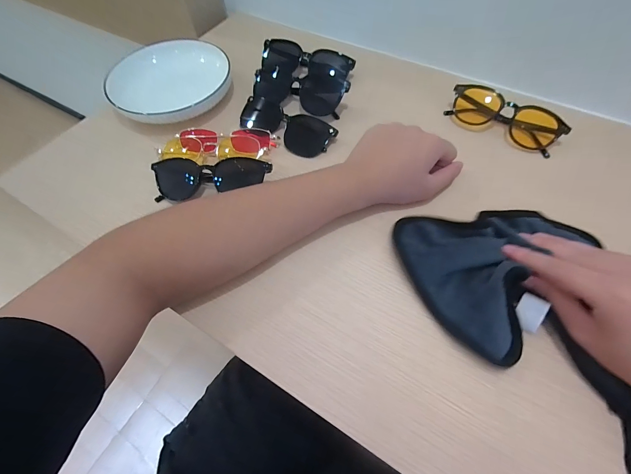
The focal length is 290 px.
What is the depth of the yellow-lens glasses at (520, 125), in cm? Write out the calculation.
Edge pixels: (453, 87), (568, 133)
Actual size ≈ 15.9 cm
Size in the image = sqrt((568 - 453)^2 + (133 - 87)^2) = 124 px
Depth = focal length * actual size / size in the image = 290 * 15.9 / 124 = 37.2 cm
